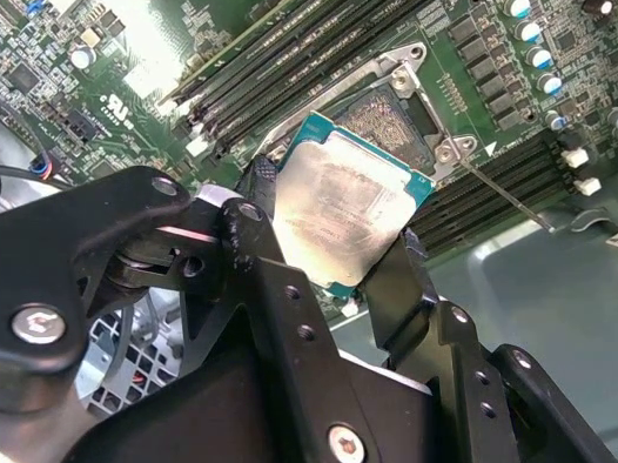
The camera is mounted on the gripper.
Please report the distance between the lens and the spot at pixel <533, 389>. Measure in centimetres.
Depth: 10.2 cm.
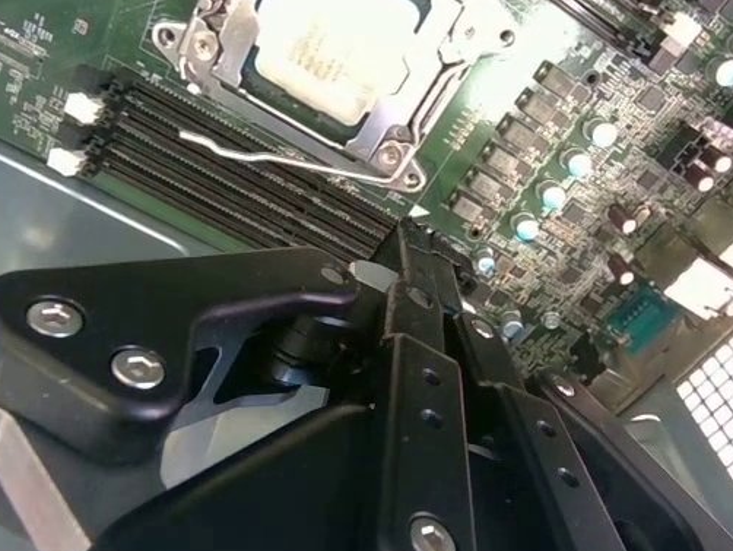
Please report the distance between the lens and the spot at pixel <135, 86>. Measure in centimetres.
Depth: 19.3 cm.
